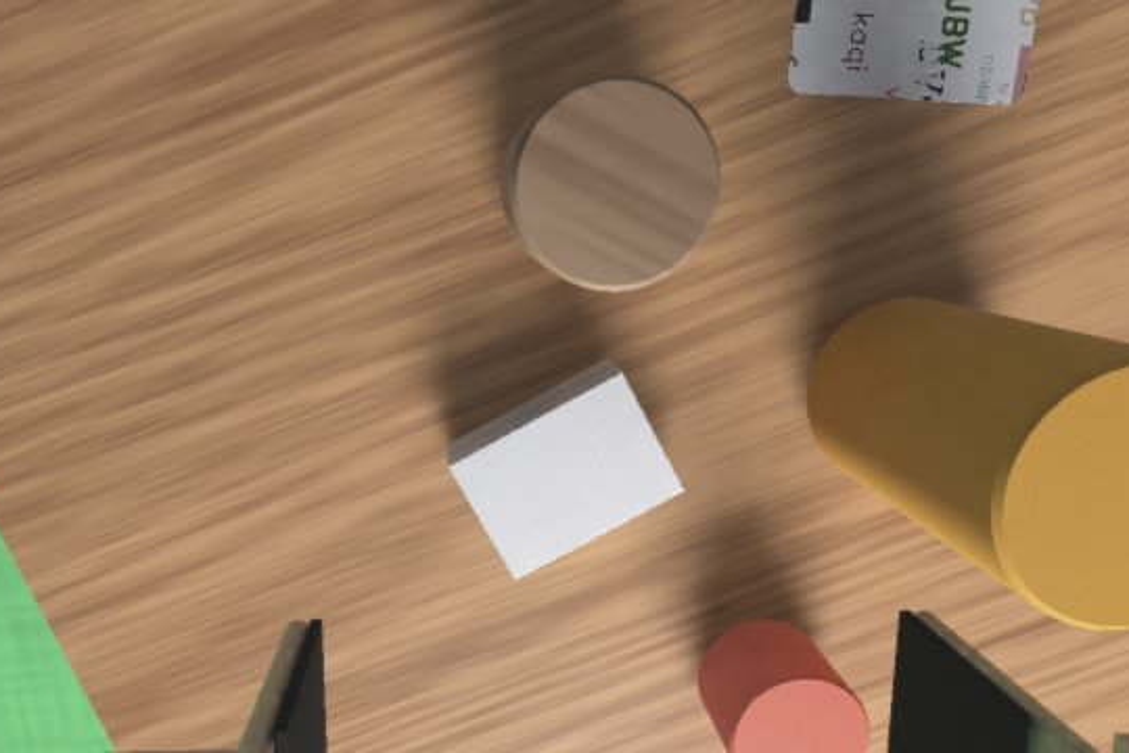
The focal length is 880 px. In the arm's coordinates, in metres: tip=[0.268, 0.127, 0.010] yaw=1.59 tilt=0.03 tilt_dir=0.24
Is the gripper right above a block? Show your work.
Block: at (563, 467)
Going straight down, the gripper lands at: (554, 518)
Gap right in the picture ≈ 0.002 m
Gap up in the picture ≈ 0.012 m
Picture right, in the arm's axes = (cos(yaw), sin(yaw)) = (cos(1.59), sin(1.59)) = (-0.019, 1.000)
Picture up, in the arm's axes = (-sin(yaw), cos(yaw)) = (-1.000, -0.019)
Move = gap right × picture right + gap up × picture up = 0.002 × (-0.019, 1.000) + 0.012 × (-1.000, -0.019) = (-0.012, 0.002) m
New position = tip + move = (0.268, 0.127) + (-0.012, 0.002) = (0.256, 0.129) m
Length of the move = √((-0.012)² + 0.002²) = 0.012 m
Lined up (within 0.02 m)? 0.012 < 0.02, so yes
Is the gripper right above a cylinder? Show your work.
Cylinder: at (778, 693)
Going straight down, the gripper lands at: (554, 518)
Gap right in the picture ≈ 0.050 m
Gap up in the picture ≈ -0.039 m
Picture right, in the arm's axes = (cos(yaw), sin(yaw)) = (cos(1.59), sin(1.59)) = (-0.019, 1.000)
Picture up, in the arm's axes = (-sin(yaw), cos(yaw)) = (-1.000, -0.019)
Move = gap right × picture right + gap up × picture up = 0.050 × (-0.019, 1.000) + (-0.039) × (-1.000, -0.019) = (0.038, 0.051) m
New position = tip + move = (0.268, 0.127) + (0.038, 0.051) = (0.306, 0.178) m
Length of the move = √(0.038² + 0.051²) = 0.064 m
Lined up (within 0.02 m)? 0.064 ≥ 0.02, so no
